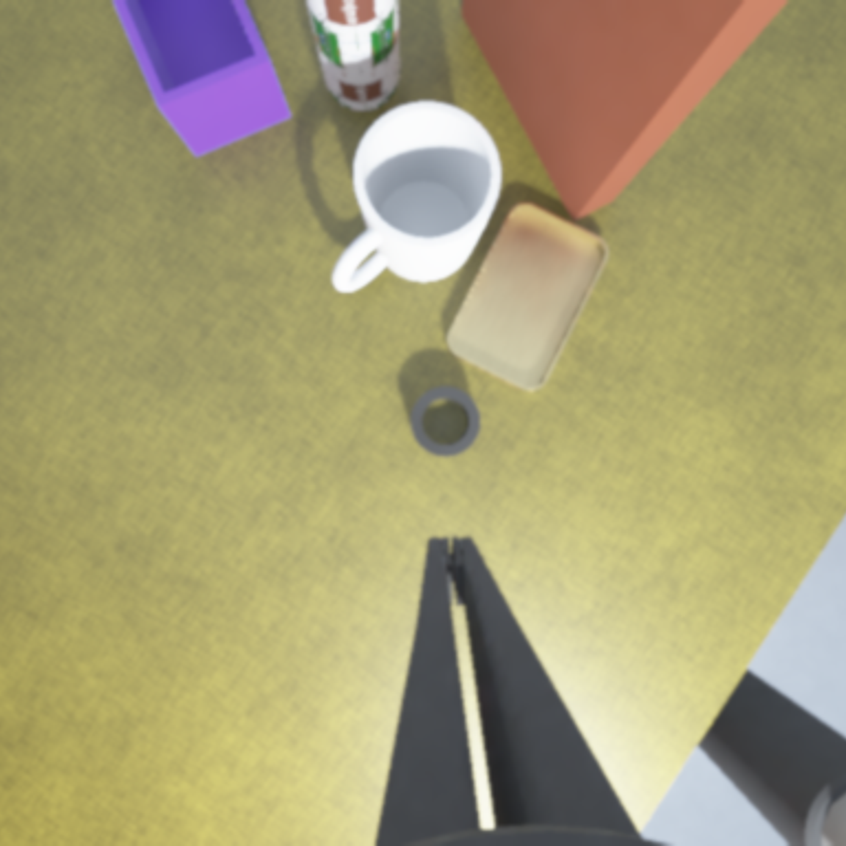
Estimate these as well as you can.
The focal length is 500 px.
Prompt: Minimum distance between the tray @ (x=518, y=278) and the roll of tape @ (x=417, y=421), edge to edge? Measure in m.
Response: About 0.02 metres

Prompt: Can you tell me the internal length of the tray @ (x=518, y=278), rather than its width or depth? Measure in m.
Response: About 0.11 metres

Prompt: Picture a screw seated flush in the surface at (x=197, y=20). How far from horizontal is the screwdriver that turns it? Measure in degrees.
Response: About 90 degrees

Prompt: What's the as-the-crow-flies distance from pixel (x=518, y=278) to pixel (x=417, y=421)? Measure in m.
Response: About 0.13 metres

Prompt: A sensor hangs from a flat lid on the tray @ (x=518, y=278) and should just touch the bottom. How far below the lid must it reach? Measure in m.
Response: About 0.01 metres

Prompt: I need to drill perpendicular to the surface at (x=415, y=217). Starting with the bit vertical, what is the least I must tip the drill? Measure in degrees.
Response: About 0 degrees

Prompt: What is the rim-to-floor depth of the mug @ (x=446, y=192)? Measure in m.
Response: About 0.07 metres

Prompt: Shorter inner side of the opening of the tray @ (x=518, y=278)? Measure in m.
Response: About 0.07 metres

